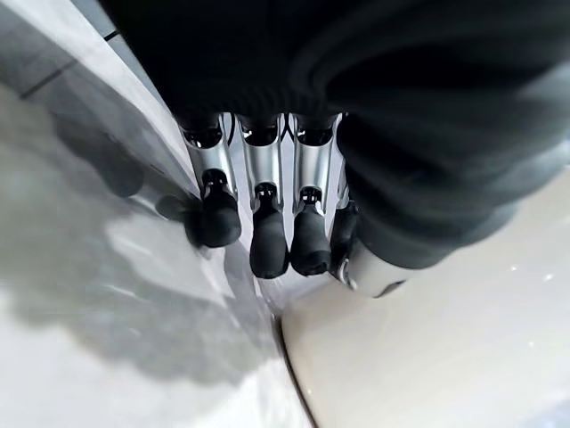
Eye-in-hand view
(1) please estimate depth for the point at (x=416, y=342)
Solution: 16.9 centimetres.
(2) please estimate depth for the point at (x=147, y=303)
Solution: 6.9 centimetres.
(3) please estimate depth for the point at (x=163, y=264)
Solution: 8.4 centimetres.
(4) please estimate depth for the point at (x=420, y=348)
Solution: 16.8 centimetres.
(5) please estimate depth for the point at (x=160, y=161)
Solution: 10.5 centimetres.
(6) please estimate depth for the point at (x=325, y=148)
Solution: 11.9 centimetres.
